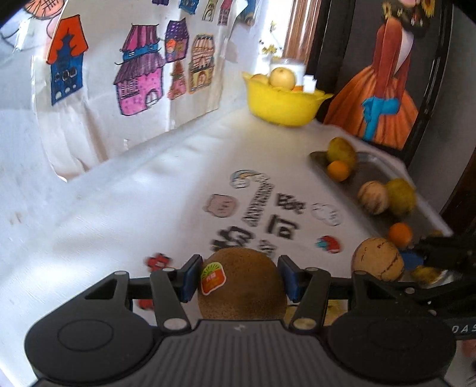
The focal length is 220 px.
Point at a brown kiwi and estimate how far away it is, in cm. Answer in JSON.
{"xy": [242, 283], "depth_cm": 11.9}
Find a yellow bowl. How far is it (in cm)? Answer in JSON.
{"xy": [283, 104], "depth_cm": 42.6}
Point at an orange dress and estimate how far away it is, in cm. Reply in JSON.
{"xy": [384, 89], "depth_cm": 73.7}
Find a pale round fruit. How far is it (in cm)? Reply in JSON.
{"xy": [282, 76], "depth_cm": 37.2}
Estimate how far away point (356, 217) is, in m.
0.271
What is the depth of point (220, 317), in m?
0.114
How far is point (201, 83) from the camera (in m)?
0.331
